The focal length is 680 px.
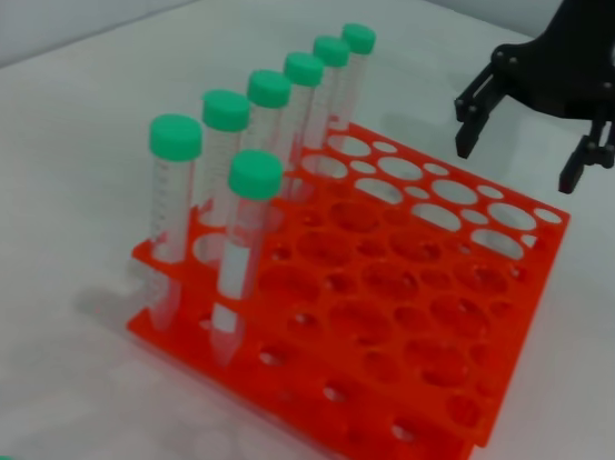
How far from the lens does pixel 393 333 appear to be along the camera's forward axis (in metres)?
0.301

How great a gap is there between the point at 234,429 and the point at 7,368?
0.104 m

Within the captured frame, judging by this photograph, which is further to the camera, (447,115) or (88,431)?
(447,115)

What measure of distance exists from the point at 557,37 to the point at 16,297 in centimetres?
34.8

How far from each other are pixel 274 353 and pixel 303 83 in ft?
0.456

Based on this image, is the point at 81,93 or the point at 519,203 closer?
the point at 519,203

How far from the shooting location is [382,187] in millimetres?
429

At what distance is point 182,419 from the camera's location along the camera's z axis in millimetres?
301

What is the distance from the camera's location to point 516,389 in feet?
1.190

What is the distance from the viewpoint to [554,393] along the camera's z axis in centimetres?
36.6

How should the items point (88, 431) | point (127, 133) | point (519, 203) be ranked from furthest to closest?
point (127, 133), point (519, 203), point (88, 431)

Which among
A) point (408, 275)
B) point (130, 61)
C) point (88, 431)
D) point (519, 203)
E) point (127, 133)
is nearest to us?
point (88, 431)

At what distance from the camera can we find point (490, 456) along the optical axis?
0.323 meters

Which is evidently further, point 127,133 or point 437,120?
point 437,120

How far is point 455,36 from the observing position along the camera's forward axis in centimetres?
80.8

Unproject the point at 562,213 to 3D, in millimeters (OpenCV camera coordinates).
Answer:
(154, -10, 414)

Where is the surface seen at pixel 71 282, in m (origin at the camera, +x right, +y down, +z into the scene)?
(-0.122, 0.027, 0.352)

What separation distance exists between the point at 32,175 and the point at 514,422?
311 millimetres

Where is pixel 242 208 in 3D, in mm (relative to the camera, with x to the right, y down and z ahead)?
(-25, -9, 266)

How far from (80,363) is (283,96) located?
0.157m

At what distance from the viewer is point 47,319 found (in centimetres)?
33.0

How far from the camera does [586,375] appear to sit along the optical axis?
38.4 cm

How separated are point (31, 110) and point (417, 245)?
0.288 meters
